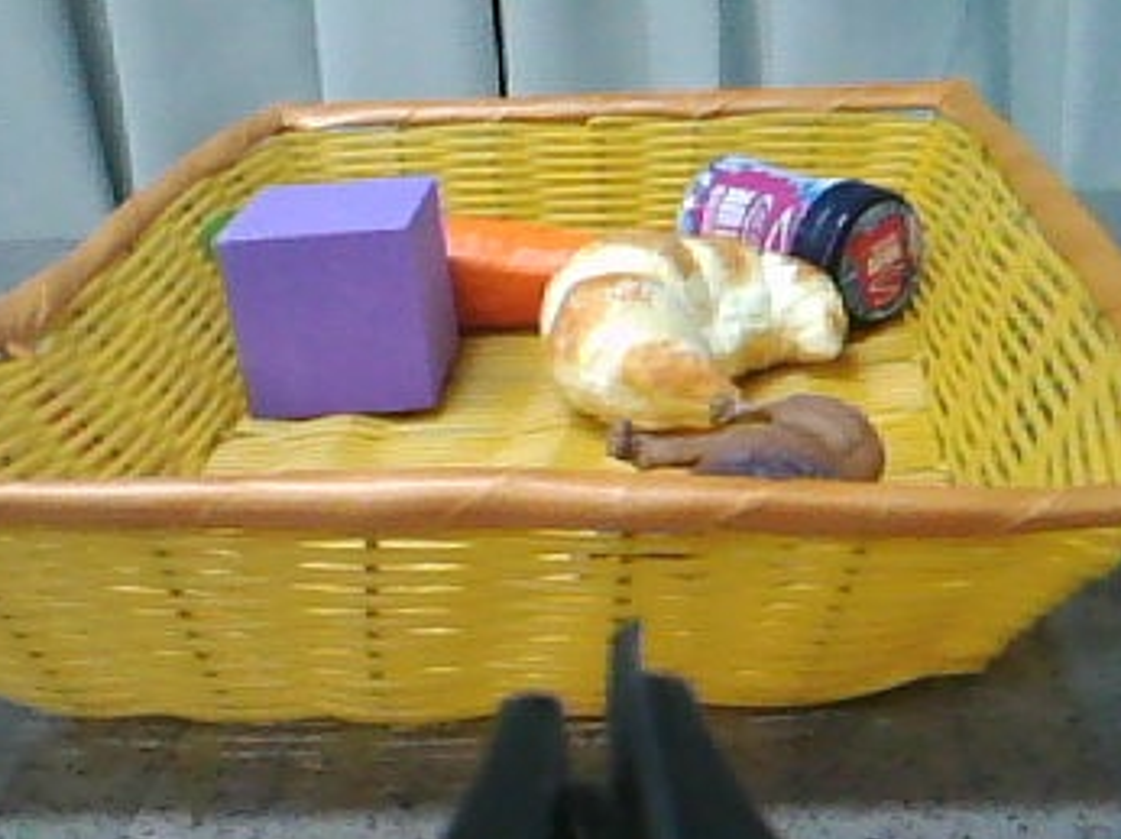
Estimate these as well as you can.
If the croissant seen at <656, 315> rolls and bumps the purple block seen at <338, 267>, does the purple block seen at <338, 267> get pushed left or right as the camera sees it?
Left
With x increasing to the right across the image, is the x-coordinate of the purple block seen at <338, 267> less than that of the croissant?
Yes
